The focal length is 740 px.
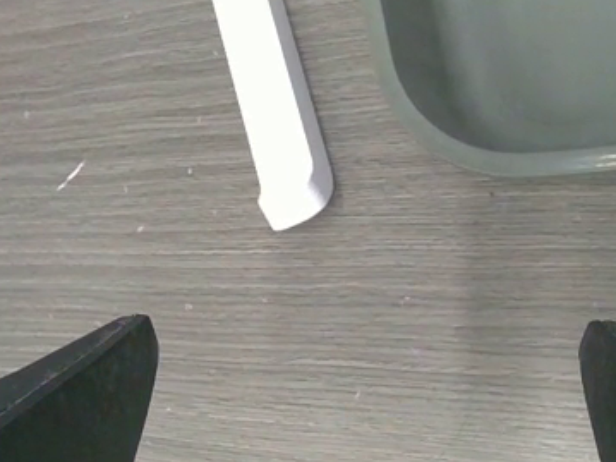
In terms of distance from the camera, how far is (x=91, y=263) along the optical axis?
422 millimetres

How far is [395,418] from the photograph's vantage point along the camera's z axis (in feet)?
1.06

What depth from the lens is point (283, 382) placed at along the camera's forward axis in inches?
13.92

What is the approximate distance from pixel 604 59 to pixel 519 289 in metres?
0.10

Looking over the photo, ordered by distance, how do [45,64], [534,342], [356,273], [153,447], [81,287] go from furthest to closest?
[45,64], [81,287], [153,447], [356,273], [534,342]

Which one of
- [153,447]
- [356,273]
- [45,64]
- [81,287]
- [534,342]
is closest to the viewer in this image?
[534,342]

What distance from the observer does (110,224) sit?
16.48 inches

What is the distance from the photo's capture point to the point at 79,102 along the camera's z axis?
442mm

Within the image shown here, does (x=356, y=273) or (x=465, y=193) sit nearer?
(x=465, y=193)

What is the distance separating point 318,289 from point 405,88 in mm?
116

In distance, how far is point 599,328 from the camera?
136mm

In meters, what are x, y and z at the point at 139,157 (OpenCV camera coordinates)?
(-0.090, -0.040, 0.415)

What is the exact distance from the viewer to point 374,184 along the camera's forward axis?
0.34 meters

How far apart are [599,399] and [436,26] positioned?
0.23 m

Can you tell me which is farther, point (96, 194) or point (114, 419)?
point (96, 194)

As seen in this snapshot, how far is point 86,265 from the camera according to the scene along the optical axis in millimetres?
423

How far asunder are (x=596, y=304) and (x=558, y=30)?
0.382 feet

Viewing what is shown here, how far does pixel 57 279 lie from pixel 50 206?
0.140ft

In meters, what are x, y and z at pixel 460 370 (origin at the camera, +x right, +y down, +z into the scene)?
(0.066, 0.060, 0.313)

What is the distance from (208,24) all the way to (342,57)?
85mm

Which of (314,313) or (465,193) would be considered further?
(314,313)

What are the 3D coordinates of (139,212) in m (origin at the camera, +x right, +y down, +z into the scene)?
(-0.089, -0.010, 0.410)

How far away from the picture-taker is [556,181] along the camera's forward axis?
11.92 inches
